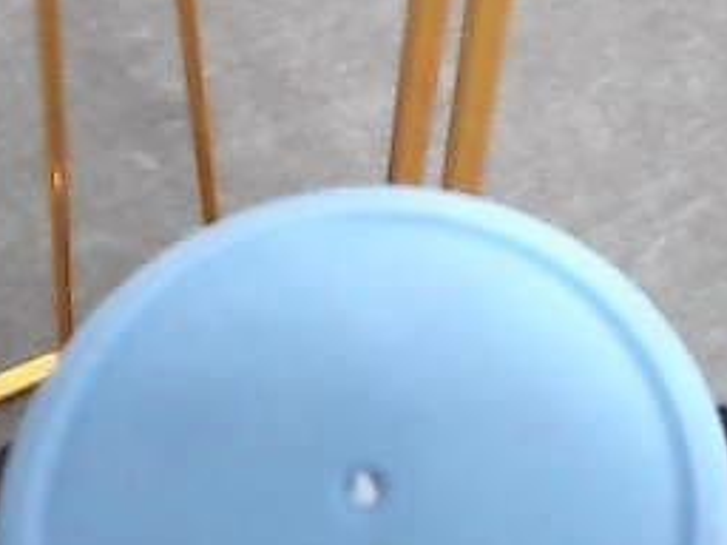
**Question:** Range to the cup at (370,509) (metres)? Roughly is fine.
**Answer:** Around 0.10 m.

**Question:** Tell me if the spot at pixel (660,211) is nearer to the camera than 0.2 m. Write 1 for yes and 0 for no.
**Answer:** 0

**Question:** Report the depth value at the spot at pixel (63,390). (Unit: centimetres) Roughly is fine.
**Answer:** About 10 cm.

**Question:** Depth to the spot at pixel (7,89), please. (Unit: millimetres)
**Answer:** 333 mm from the camera.

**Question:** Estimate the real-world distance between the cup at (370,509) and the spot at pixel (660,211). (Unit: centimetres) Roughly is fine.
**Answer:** 23 cm or so.

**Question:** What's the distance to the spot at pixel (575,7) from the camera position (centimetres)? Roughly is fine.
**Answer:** About 36 cm from the camera.

